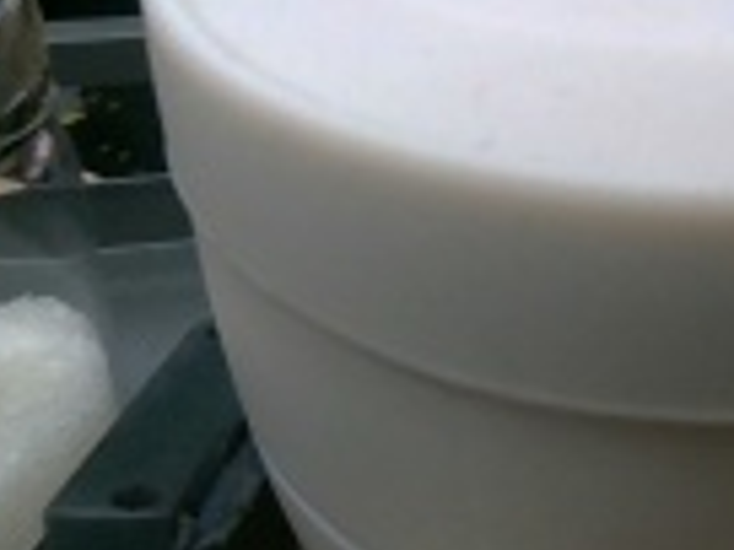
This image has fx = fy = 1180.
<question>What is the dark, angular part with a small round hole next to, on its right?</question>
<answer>It is next to the large white round object.</answer>
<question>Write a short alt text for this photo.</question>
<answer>A blurry close-up of a large, smooth white round object, with a dark jaw-like part and a pale, rough-textured item to its left.</answer>
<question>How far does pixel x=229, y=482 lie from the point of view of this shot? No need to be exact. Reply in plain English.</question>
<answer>8 centimetres, roughly.</answer>
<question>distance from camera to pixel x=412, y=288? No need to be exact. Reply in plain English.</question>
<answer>5 centimetres from the camera.</answer>
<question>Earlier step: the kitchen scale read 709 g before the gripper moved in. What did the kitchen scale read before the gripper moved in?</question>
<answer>709 g</answer>
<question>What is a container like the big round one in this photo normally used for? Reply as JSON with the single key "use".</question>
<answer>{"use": "holding or storing things"}</answer>
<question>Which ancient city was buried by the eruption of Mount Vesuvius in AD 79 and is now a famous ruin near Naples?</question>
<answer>Pompeii</answer>
